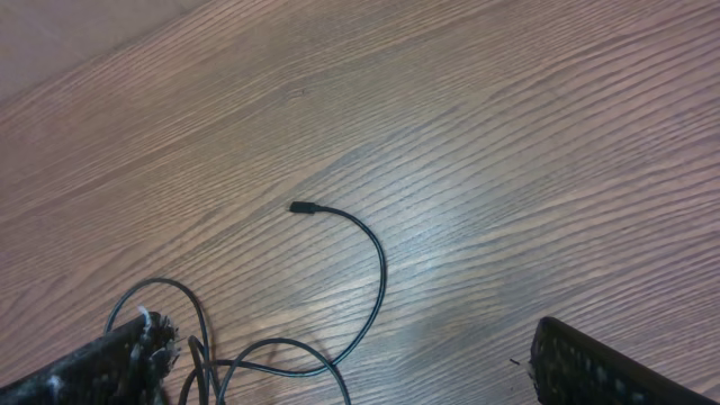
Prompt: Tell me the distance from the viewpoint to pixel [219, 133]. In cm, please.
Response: about 39.5 centimeters

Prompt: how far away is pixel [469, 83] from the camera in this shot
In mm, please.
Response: about 357 millimeters

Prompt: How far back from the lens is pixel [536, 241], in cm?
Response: about 31.5 centimeters

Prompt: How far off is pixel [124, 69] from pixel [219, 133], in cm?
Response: about 16.6 centimeters

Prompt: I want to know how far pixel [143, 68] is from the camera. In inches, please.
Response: about 17.1 inches

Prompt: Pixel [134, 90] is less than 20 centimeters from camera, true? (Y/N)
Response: N

